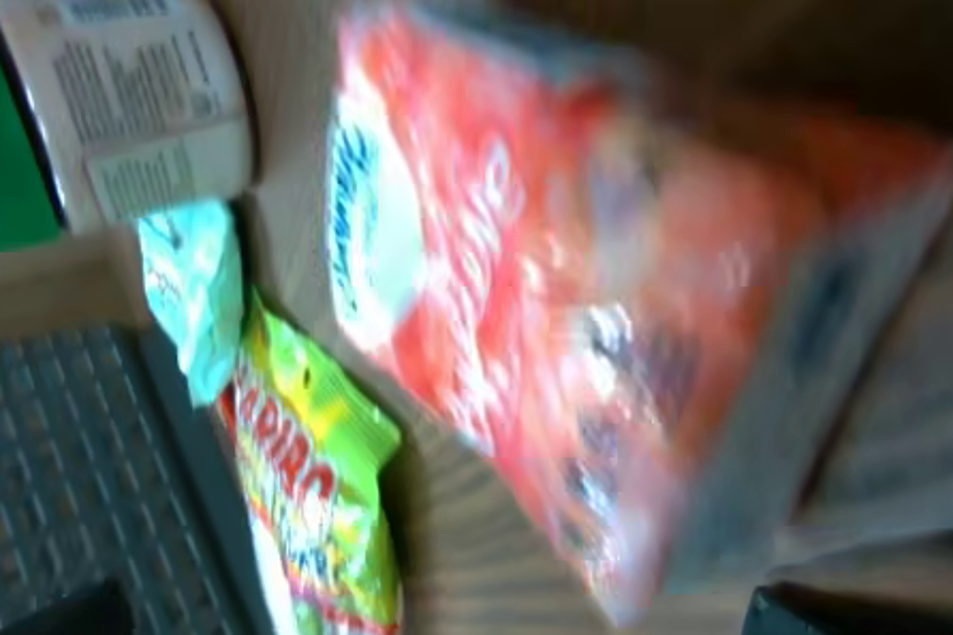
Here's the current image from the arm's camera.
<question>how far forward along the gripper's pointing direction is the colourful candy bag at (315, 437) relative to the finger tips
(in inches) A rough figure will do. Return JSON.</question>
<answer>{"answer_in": 5}</answer>
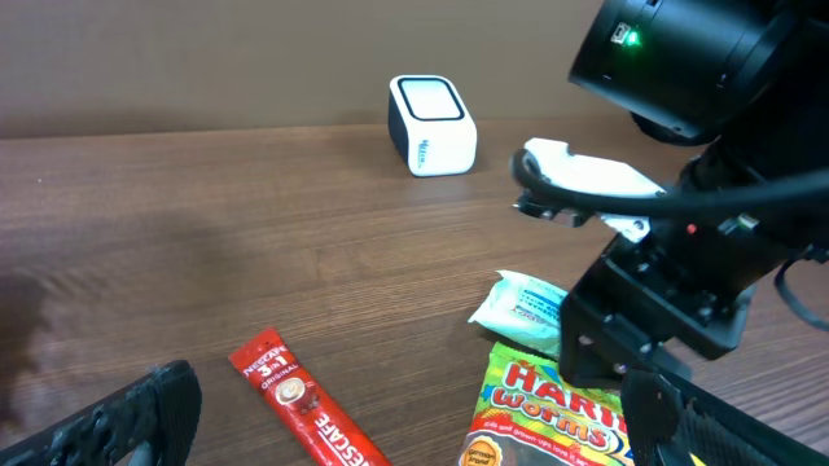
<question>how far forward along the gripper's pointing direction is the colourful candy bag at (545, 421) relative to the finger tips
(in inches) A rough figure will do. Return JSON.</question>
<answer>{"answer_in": 4}</answer>
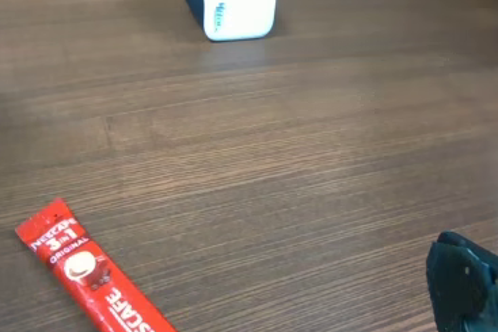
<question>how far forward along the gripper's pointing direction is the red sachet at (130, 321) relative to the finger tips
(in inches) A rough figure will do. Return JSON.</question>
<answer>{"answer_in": 3}</answer>
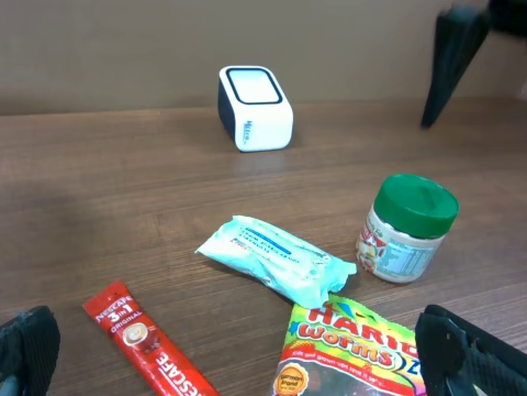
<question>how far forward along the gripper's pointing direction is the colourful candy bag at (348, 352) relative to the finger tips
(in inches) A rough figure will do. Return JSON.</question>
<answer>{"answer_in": 4}</answer>
